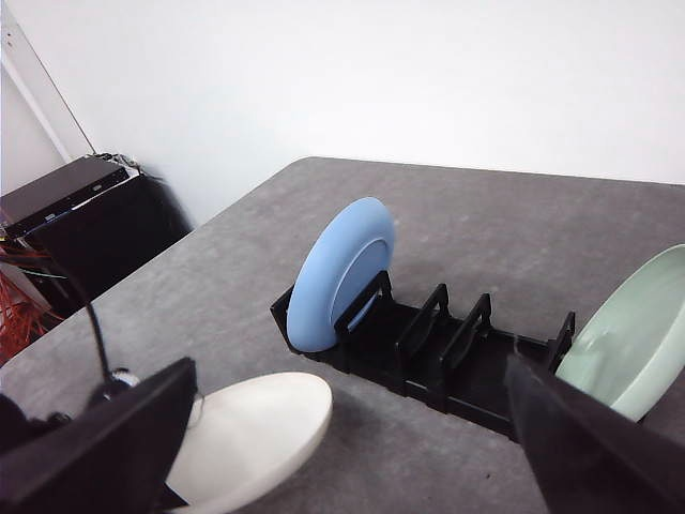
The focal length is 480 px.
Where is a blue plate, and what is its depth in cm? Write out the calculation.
Location: (337, 274)
Edge pixels: (289, 345), (385, 206)
Span in the image = √((385 - 289)² + (345 - 206)²) = 169 px
Real span ≈ 19.0 cm
Depth = focal length · real span / span in the image = 480 · 19.0 / 169 = 54.0 cm
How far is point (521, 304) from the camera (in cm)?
59.5
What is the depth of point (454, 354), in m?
0.497
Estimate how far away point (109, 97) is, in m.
1.636
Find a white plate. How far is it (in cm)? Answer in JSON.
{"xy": [252, 439], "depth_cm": 42.6}
